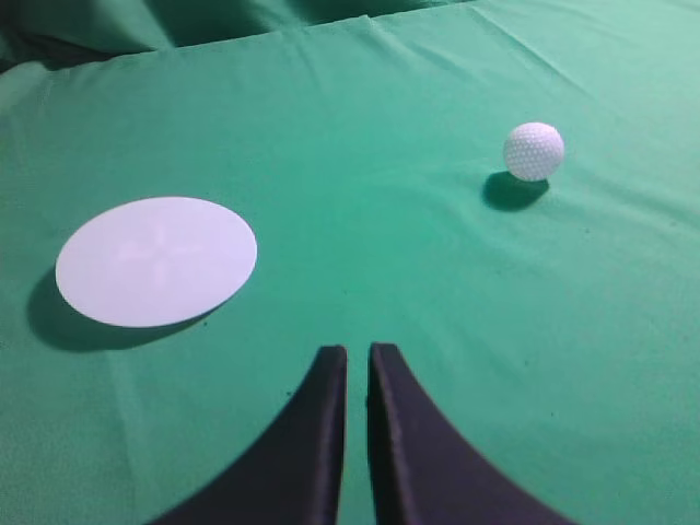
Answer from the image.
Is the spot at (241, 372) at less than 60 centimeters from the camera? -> Yep.
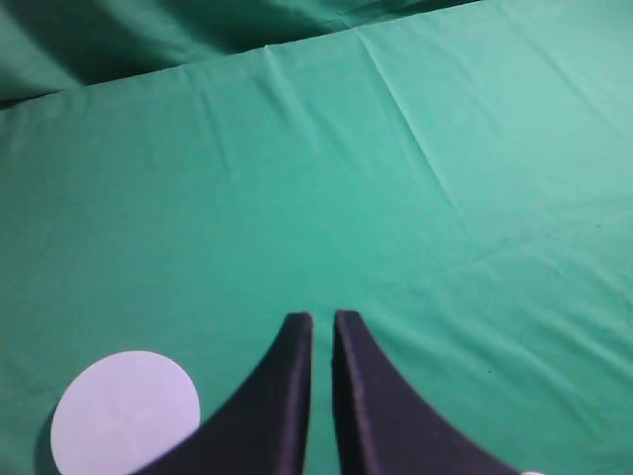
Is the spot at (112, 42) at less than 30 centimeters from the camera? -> Nope.
